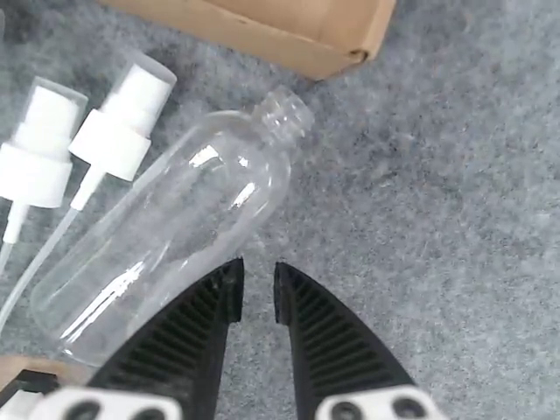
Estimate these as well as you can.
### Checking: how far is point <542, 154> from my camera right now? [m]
Estimated at 0.186 meters.

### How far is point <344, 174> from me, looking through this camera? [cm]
I'd say 17.2 centimeters.

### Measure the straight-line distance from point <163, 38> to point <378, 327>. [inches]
Just about 6.2 inches.

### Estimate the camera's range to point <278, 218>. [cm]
Roughly 17.2 centimeters from the viewpoint.

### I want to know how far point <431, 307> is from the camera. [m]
Maybe 0.194 meters.

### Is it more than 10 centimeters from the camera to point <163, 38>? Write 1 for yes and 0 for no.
1

